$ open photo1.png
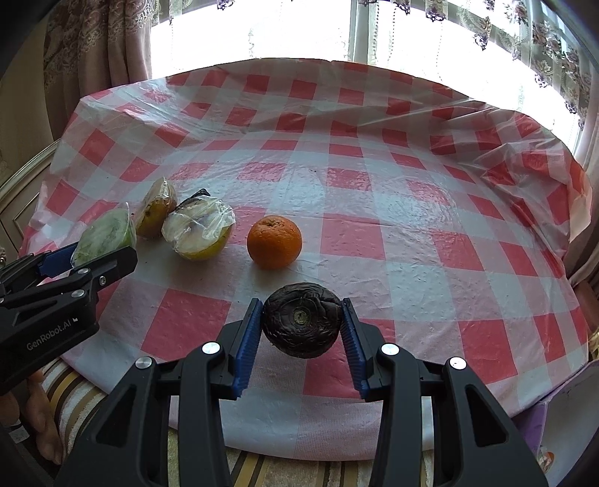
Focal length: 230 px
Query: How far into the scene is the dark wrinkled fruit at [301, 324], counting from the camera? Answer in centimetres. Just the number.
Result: 10.3
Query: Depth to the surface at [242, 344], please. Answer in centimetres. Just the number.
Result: 8.0
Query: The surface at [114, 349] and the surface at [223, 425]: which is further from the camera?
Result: surface at [114, 349]
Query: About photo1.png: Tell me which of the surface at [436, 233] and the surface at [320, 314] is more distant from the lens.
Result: surface at [436, 233]
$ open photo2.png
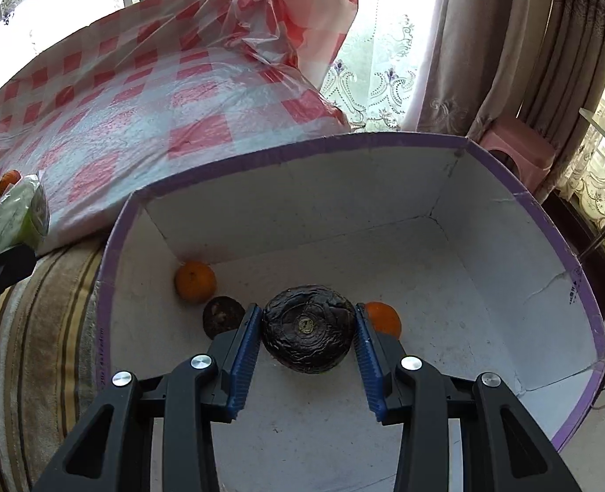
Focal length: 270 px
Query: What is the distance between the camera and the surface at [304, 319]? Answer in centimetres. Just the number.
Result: 10.7
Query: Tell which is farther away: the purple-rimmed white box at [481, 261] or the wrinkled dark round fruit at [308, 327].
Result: purple-rimmed white box
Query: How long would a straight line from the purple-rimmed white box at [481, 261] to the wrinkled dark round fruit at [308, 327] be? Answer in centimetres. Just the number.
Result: 21.9
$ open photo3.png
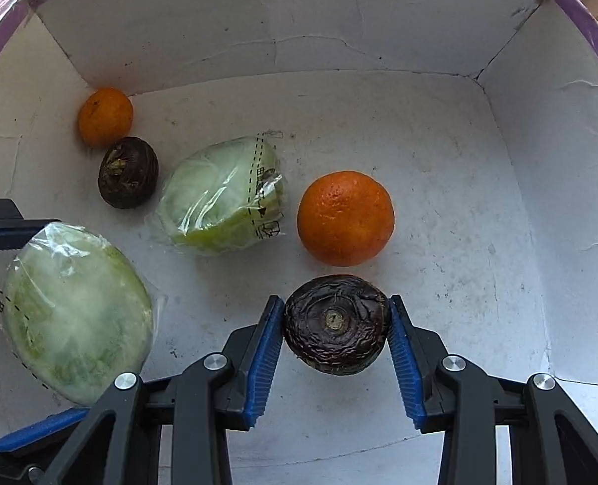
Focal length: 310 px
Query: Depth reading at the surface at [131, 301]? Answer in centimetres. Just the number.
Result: 9.8
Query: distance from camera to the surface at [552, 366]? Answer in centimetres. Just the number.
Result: 14.1
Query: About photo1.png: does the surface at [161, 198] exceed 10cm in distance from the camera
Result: Yes.
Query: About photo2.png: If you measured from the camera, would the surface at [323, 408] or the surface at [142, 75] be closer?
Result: surface at [323, 408]
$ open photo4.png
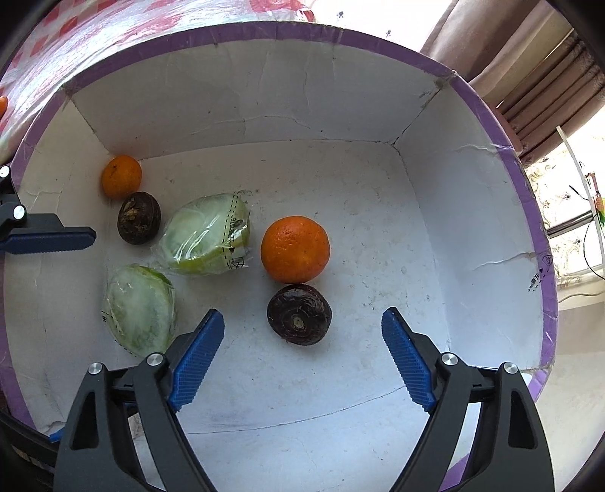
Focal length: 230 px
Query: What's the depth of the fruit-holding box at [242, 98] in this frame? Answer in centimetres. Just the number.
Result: 14.1
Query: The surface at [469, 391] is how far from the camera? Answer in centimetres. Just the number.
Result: 5.0
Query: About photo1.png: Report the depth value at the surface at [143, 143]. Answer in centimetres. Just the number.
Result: 31.4
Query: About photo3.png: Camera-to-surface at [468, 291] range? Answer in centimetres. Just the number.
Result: 15.5
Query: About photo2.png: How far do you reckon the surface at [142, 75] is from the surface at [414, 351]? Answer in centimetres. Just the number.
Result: 58.1
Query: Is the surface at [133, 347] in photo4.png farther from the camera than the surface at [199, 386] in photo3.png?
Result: Yes.
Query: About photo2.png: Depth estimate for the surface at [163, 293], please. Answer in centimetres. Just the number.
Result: 20.1
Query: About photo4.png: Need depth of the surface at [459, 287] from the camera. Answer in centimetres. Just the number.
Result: 16.9
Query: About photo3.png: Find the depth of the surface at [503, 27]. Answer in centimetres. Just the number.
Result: 12.5
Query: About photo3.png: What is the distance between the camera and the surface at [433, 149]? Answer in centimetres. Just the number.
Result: 17.1
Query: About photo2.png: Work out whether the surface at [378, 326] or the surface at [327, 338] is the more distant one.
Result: surface at [378, 326]
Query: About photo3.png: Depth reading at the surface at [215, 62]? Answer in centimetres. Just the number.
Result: 16.1
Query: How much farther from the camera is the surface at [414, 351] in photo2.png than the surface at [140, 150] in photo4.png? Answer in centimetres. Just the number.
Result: 5.8
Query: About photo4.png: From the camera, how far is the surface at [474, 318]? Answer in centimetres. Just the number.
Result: 15.3
